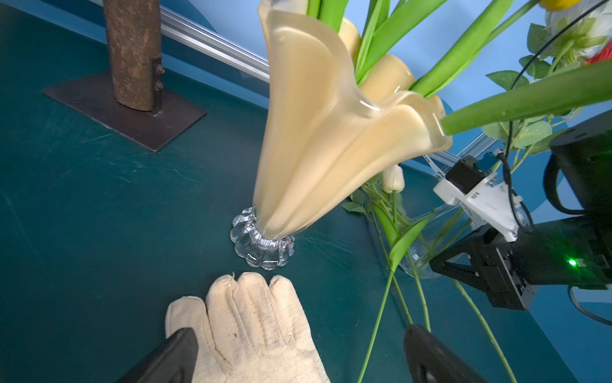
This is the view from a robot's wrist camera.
1. What depth does the camera see the green leaf at pixel x=534, y=132 at? Answer in centimetres.
Approx. 27.9 centimeters
2. is the green leaf at pixel x=534, y=132 on the gripper's right side
True or false?
True
3. In a straight line, how far is the thin green tulip stem at pixel x=389, y=280 from the fingertips? Answer in centimetres.
Approx. 29.2 centimeters
4. how far sideways is the cream cloth glove at pixel x=256, y=345 from the tool tip
Answer in centimetres.
Left by 4.4 centimeters
5. Up or down, in the image from the gripper's camera, to point the fingers at the green leaf at pixel x=534, y=132?
Up
6. What is the distance between the camera and the cream cloth glove at pixel x=256, y=345? Answer in centimetres.
Approx. 20.6 centimeters
7. I'd like to know the vertical offset, gripper frame, from my fingers' line to the cream cloth glove at pixel x=256, y=345. Answer in centimetres.
Down by 11.7 centimeters
